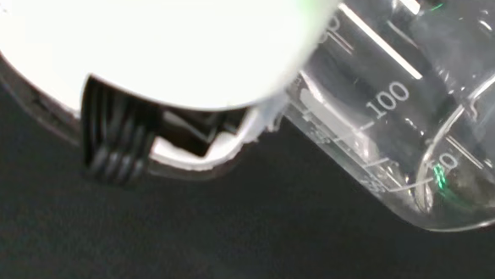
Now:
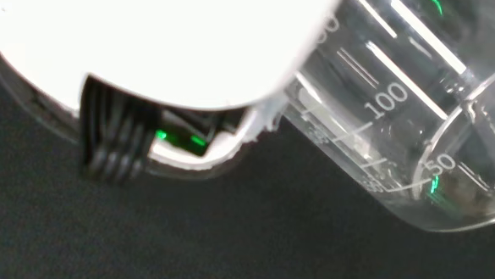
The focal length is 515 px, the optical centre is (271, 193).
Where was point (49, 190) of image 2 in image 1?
[56, 219]
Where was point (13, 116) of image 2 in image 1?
[23, 147]
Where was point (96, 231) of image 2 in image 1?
[103, 260]
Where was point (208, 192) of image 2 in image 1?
[216, 217]
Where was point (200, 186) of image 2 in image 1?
[207, 211]
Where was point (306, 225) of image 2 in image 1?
[321, 250]
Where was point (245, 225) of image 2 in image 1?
[256, 250]
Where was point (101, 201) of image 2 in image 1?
[108, 229]
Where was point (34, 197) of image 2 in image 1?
[41, 226]
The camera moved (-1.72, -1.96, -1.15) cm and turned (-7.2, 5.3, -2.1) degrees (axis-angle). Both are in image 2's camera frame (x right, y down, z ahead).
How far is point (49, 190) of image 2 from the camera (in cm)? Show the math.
Match in image 1: (56, 219)
Lens distortion: small
With the camera's turn undone = (56, 219) rotated by (7.2, -5.3, 2.1) degrees = (-3, 145)
Disparity in x = -3 - 49 = -52 px
Pixels from centre = -3 - 271 = -274 px
Depth = (focal length · move right - pixels from centre · move ahead) / disparity = (515 · (-1.72) - (-274) · (-1.15)) / (-52) = (-885.8 - 315.1) / (-52) = -1200.9 / (-52) = 23.1 cm
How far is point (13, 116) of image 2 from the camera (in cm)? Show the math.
Match in image 1: (23, 147)
Lens distortion: small
With the camera's turn undone = (23, 147) rotated by (7.2, -5.3, 2.1) degrees = (-42, 66)
Disparity in x = -42 - 13 = -55 px
Pixels from centre = -42 - 271 = -313 px
Depth = (focal length · move right - pixels from centre · move ahead) / disparity = (515 · (-1.72) - (-313) · (-1.15)) / (-55) = (-885.8 - 359.95) / (-55) = -1245.75 / (-55) = 22.6 cm
